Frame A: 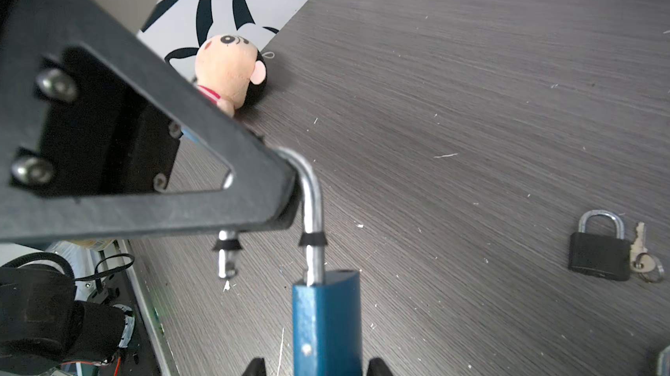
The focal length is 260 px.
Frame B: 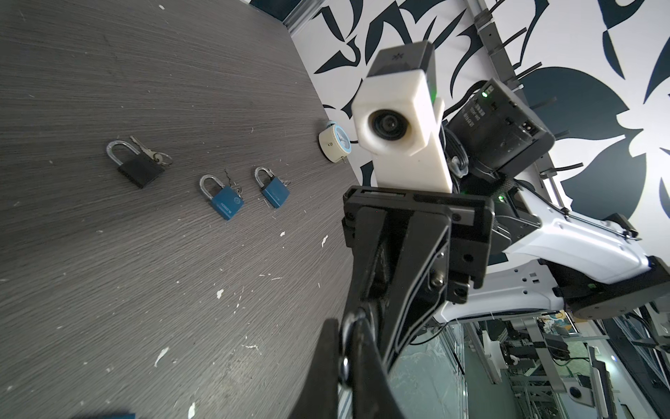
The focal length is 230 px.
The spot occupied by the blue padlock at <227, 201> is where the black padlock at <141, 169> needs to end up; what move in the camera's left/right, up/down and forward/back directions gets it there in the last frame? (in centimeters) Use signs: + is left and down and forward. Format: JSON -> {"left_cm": -6.3, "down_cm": 3.4, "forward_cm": 6.8}
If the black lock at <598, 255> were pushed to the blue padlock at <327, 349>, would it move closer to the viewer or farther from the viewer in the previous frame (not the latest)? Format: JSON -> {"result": "closer"}
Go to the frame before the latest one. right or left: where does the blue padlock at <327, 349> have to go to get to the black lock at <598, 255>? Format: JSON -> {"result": "right"}
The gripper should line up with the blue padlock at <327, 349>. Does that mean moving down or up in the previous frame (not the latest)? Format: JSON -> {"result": "up"}
